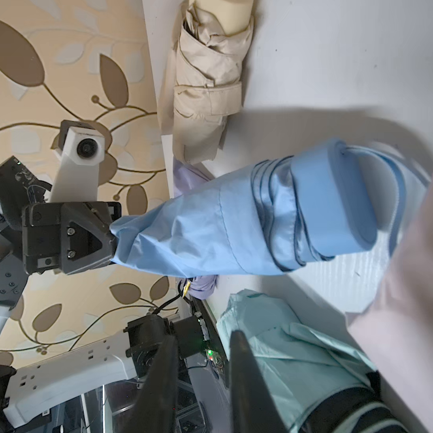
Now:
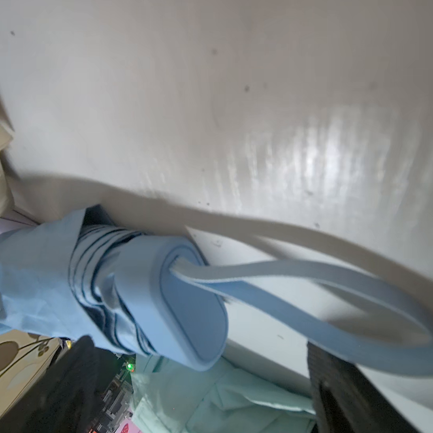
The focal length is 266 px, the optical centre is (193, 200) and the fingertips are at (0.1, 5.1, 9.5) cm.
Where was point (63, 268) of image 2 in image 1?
[247, 172]
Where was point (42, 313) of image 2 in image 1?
[209, 222]
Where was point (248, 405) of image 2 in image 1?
[309, 340]
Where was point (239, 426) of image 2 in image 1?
[297, 351]
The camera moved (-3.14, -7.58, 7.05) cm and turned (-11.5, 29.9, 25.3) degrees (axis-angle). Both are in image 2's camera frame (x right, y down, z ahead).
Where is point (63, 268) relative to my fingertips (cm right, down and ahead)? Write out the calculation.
Same point in image 1: (247, 172)
Lens distortion: small
Corrected for the turn = (247, 172) rotated by (11.5, -29.9, -25.3) degrees = (75, 124)
Parallax in y = 124 − 268 = -144 px
Pixels from centre = 124 − 200 = -76 px
Depth = (focal length × move down − pixels from centre × move ahead) / parallax = (266 × (-7.58) − (-76) × 7.05) / (-144) = (-2016.28 − (-535.8)) / (-144) = -1480.48 / (-144) = 10.3 cm
Right of the camera = (x − centre x) × depth / focal length = (63 − 193) × 10.3 / 266 = -5.0 cm
Down from the camera = (y − centre y) × depth / focal length = (268 − 200) × 10.3 / 266 = 2.6 cm
From the fingertips = (right, down, depth) − fingertips = (-5.0, 2.6, 10.3) − (0.1, 5.1, 9.5) = (-5.1, -2.5, 0.8) cm
Between the fingers? no
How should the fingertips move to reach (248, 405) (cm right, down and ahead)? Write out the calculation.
Same point in image 1: (309, 340)
Lens distortion: small
Corrected for the turn = (309, 340) rotated by (11.5, -29.9, -25.3) degrees = (194, 243)
Parallax in y = 243 − 405 = -162 px
Pixels from centre = 243 − 200 = 43 px
Depth = (focal length × move down − pixels from centre × move ahead) / parallax = (266 × (-7.58) − 43 × 7.05) / (-162) = (-2016.28 − 303.15) / (-162) = -2319.43 / (-162) = 14.3 cm
Right of the camera ≈ 2.9 cm
Down from the camera ≈ 10.3 cm
From the fingertips = (right, down, depth) − fingertips = (2.9, 10.3, 14.3) − (0.1, 5.1, 9.5) = (2.8, 5.2, 4.8) cm
Between the fingers? no
